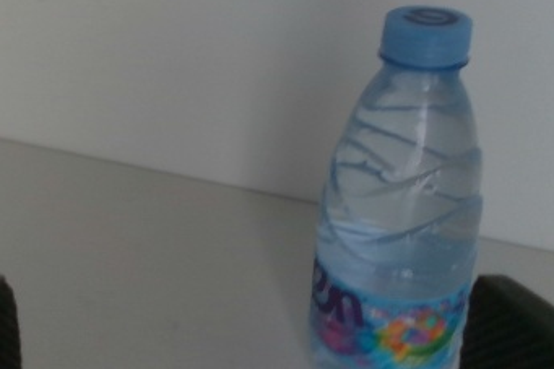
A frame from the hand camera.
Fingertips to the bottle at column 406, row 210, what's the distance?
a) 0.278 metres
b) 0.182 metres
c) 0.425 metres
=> b)
